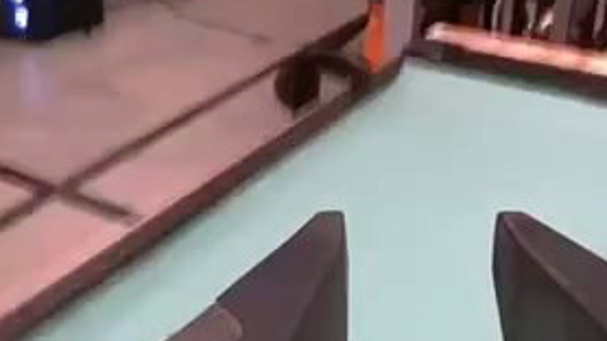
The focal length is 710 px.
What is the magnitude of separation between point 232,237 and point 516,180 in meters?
0.257

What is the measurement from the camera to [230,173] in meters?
0.612

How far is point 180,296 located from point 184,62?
270.3 centimetres

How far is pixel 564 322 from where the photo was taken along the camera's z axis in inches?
3.02

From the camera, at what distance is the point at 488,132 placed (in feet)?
2.319

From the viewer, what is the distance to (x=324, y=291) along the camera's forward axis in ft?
0.266

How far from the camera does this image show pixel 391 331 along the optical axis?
0.466 m

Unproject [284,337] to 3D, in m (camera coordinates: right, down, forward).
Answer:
(-0.002, 0.016, 0.068)

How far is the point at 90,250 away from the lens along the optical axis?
508mm

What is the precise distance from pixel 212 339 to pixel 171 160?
2332mm

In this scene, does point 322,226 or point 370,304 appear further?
point 370,304

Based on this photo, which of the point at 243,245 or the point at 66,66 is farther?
the point at 66,66

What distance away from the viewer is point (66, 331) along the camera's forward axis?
46.4 centimetres

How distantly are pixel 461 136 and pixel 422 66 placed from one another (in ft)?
0.638

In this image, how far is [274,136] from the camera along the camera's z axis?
2.166 feet

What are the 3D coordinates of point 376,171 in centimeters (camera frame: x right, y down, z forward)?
(6.8, 0.0, 64.4)

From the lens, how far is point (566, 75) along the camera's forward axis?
77.9 cm

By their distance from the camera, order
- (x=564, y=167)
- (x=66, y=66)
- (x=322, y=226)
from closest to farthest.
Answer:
(x=322, y=226), (x=564, y=167), (x=66, y=66)

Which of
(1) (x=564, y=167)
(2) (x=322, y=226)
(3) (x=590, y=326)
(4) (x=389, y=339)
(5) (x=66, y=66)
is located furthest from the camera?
(5) (x=66, y=66)

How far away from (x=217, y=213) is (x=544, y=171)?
29.6cm

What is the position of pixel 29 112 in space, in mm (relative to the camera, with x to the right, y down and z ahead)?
(-1008, -217, 2676)

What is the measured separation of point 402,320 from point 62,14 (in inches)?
124.56

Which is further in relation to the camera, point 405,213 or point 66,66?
point 66,66
